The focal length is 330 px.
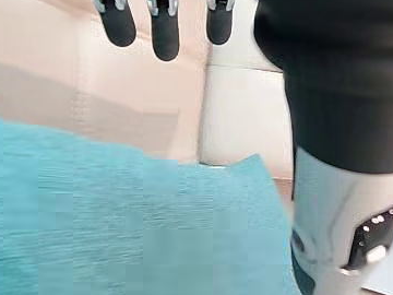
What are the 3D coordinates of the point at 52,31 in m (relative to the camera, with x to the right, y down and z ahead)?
(-0.133, -0.109, 0.311)

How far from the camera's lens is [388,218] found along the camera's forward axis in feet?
0.231

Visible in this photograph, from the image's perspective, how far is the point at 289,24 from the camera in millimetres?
54

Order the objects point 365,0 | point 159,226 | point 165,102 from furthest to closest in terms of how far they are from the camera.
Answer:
point 165,102
point 159,226
point 365,0

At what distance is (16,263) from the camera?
12.7 cm

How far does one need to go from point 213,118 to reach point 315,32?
560mm

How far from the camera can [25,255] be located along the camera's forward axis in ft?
0.428

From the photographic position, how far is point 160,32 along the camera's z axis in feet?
0.553

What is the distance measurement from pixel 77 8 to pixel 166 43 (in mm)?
203

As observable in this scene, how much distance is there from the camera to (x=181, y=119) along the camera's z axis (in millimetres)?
546

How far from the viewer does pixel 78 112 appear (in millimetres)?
347

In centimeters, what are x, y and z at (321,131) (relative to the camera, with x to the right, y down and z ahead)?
(2.4, -0.3, 6.2)

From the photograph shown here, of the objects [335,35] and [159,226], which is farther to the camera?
[159,226]

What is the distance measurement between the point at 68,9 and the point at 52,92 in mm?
82

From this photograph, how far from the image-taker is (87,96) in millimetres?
357

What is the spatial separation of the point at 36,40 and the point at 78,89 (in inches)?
2.38

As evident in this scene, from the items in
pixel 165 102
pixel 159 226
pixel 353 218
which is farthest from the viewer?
pixel 165 102

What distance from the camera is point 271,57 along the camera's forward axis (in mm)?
62

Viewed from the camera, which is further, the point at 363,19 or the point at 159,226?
the point at 159,226

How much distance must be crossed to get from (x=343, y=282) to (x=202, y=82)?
1.758 feet

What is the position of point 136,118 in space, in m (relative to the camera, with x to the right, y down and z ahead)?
(-0.077, -0.039, 0.435)

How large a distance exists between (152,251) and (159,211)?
0.024 m

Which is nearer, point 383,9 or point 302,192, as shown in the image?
point 383,9
